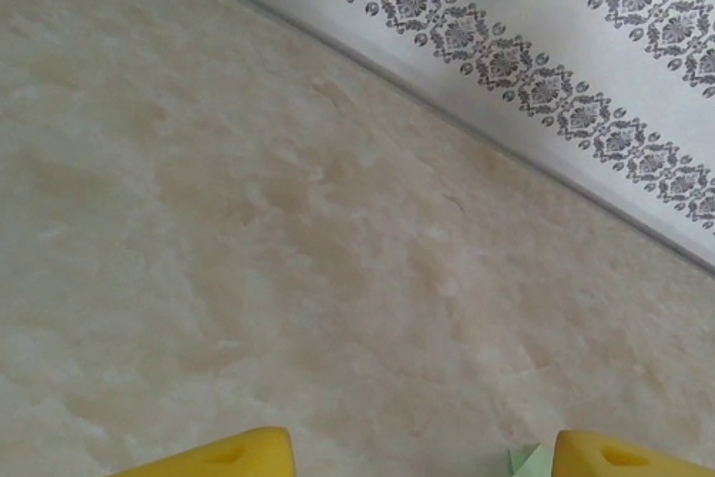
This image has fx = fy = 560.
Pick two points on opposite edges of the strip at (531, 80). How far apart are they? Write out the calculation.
Actual span ≈ 6.4 cm
Endpoints: (516, 105), (548, 55)
Span in the image = √((548 − 516)² + (105 − 55)²) = 59 px
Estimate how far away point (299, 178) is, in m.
0.449
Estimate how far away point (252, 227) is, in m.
0.400
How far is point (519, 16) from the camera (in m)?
0.566
